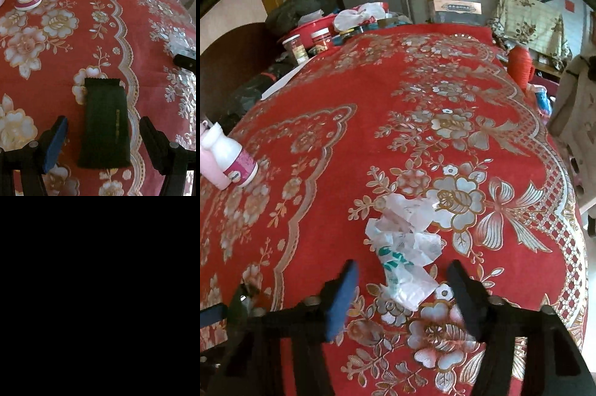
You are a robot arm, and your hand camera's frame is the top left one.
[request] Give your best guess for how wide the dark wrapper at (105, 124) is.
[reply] About 4.4 cm.
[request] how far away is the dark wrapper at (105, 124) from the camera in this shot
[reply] About 12.3 cm.
